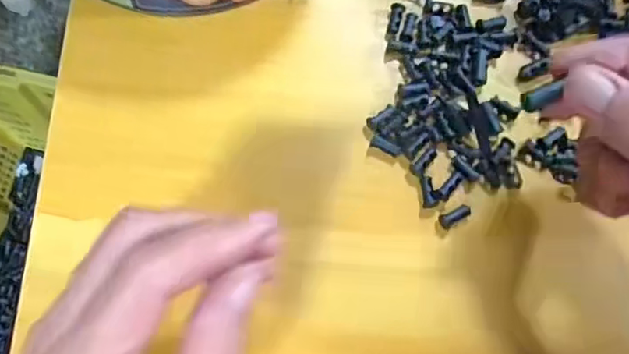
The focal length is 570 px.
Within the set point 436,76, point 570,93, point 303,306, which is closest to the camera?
point 570,93

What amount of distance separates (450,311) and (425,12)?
163 mm

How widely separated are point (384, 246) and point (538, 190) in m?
0.09

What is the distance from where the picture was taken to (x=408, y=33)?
313 mm

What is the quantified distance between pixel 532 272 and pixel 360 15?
16.6 cm

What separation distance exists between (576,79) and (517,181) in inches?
3.41

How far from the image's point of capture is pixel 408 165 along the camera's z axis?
0.30 meters

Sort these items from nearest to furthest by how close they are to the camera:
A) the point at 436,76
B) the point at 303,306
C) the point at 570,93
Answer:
the point at 570,93 < the point at 303,306 < the point at 436,76

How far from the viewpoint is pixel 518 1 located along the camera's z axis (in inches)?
12.66

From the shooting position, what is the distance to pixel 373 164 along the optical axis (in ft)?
0.98

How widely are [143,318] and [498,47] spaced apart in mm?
238

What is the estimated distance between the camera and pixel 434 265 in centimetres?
28.7

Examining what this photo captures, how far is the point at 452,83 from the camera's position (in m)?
0.31

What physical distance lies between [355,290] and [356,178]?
5.8 cm

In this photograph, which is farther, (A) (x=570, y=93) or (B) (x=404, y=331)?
(B) (x=404, y=331)

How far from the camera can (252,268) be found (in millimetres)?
192

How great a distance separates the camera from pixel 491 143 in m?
0.30

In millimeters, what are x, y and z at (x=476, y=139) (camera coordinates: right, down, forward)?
(85, -19, 298)

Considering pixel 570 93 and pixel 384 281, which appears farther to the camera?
pixel 384 281

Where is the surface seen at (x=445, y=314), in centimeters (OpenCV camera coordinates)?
(6.7, 7.1, 28.5)

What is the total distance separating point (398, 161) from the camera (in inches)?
11.69

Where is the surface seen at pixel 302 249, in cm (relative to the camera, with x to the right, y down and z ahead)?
(-0.6, 3.7, 28.5)
